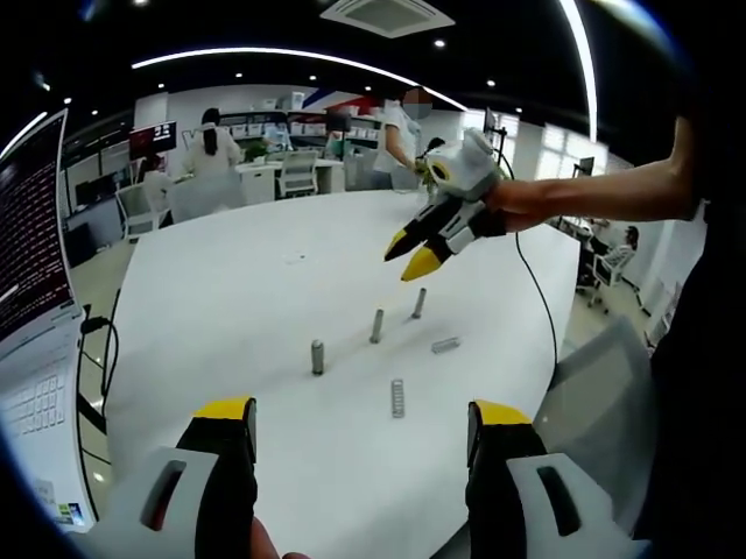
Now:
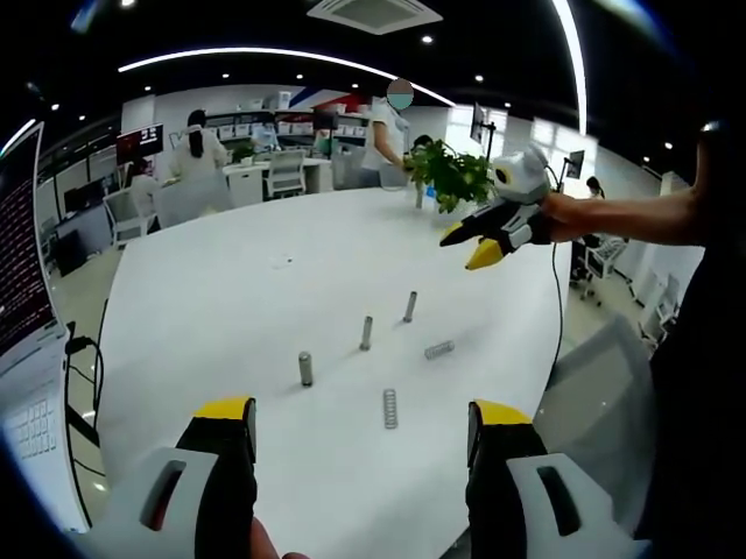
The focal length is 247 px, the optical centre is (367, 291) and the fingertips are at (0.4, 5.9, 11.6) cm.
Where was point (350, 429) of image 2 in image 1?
[358, 417]
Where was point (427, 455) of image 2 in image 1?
[431, 446]
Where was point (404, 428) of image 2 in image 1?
[410, 418]
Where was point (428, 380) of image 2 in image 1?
[434, 373]
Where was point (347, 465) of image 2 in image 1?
[354, 452]
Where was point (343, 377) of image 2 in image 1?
[353, 367]
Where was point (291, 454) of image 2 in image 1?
[300, 441]
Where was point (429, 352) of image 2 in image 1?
[436, 346]
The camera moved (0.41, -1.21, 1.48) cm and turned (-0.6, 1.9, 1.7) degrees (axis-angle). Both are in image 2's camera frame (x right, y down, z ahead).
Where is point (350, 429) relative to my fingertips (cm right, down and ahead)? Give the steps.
In image 1: (358, 417)
Lens distortion: too large to triangulate
Estimated depth ≈ 25.3 cm
Right of the camera ≈ -1.9 cm
Down from the camera ≈ 16.0 cm
From the fingertips = (right, down, depth) − fingertips = (-1.9, 16.0, 25.3) − (0.4, 5.9, 11.6) = (-2.3, 10.1, 13.7) cm
If I closed now, would that point be between the fingertips? no
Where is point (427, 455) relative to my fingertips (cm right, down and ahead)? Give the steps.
In image 1: (431, 446)
Lens distortion: too large to triangulate
Estimated depth ≈ 22.8 cm
Right of the camera ≈ 6.8 cm
Down from the camera ≈ 18.7 cm
From the fingertips = (right, down, depth) − fingertips = (6.8, 18.7, 22.8) − (0.4, 5.9, 11.6) = (6.4, 12.8, 11.2) cm
If I closed now, would that point be between the fingertips? no
